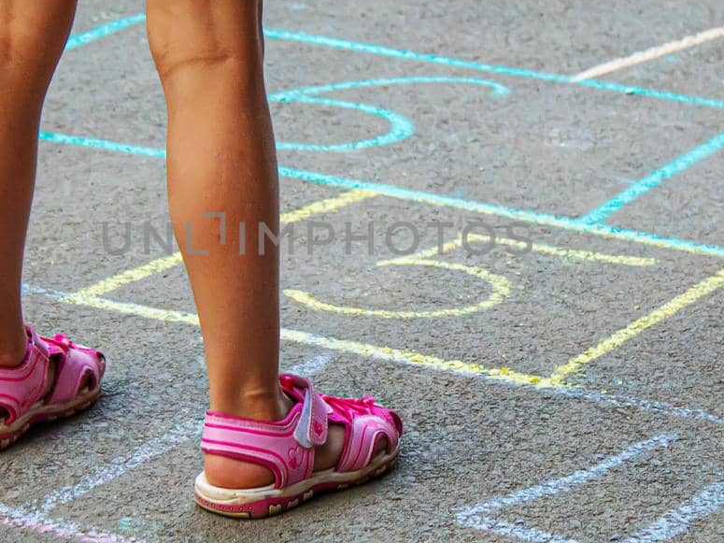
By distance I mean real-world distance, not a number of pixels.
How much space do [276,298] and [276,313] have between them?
0.02 metres

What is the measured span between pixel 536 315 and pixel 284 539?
98 cm

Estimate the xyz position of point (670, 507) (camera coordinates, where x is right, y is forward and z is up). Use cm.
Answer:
(46, 266, -35)

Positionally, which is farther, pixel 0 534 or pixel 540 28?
pixel 540 28

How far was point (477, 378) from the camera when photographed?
122 inches

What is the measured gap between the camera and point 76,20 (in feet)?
17.3

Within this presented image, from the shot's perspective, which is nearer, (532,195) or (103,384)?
(103,384)

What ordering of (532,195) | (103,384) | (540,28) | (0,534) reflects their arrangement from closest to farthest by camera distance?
(0,534), (103,384), (532,195), (540,28)

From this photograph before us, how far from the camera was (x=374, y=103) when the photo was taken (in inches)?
182

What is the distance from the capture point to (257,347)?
8.29 ft

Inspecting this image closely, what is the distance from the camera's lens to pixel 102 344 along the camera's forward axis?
3220 millimetres

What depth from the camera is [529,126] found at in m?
4.45

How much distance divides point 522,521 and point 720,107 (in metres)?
2.28

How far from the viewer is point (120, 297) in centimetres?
343

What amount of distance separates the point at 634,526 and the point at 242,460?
0.58 metres

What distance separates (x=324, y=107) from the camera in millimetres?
4581

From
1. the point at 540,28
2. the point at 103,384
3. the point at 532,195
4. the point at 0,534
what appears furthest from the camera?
the point at 540,28

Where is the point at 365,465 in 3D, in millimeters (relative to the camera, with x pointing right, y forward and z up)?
(5, 2686, -293)

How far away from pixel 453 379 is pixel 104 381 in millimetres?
605

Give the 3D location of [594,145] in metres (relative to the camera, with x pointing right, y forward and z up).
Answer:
(0.57, 4.32, 0.31)

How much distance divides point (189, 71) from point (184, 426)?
27.2 inches

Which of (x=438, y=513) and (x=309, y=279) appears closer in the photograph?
(x=438, y=513)

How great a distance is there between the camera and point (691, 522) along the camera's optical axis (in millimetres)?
2612
